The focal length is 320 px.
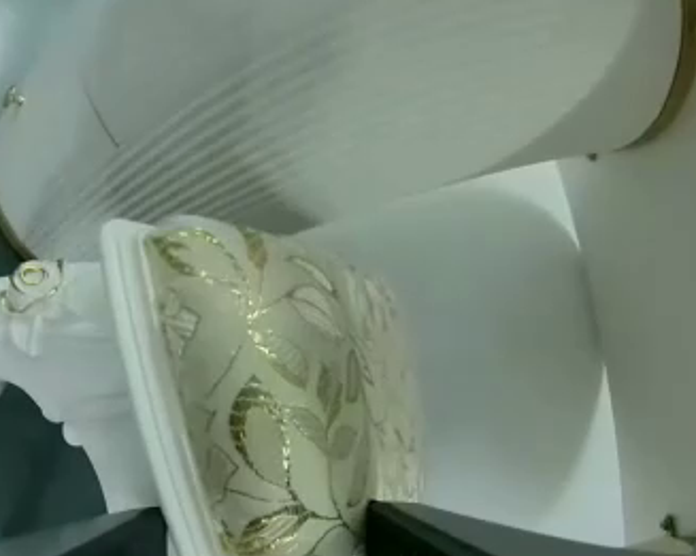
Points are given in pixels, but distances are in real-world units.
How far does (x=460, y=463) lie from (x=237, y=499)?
510 mm

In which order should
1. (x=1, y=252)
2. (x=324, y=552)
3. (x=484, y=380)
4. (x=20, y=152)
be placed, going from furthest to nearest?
1. (x=484, y=380)
2. (x=1, y=252)
3. (x=20, y=152)
4. (x=324, y=552)

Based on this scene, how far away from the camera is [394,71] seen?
21.6cm

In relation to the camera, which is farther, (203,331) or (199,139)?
(199,139)

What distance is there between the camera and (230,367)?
71 mm

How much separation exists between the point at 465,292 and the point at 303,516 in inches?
18.48

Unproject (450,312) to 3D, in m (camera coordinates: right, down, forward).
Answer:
(0.157, 0.049, 0.495)

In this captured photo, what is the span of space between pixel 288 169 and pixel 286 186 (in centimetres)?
2.5

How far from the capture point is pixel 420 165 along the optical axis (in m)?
0.309

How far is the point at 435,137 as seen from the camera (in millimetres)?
271

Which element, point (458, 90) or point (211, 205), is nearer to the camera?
point (458, 90)

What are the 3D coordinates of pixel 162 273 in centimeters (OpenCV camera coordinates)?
(-4.4, -0.3, 7.0)

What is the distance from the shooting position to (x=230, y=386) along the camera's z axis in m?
0.070

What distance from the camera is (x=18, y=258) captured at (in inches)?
11.81

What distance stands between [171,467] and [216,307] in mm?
41

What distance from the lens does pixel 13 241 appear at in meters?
0.286

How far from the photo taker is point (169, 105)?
8.59 inches
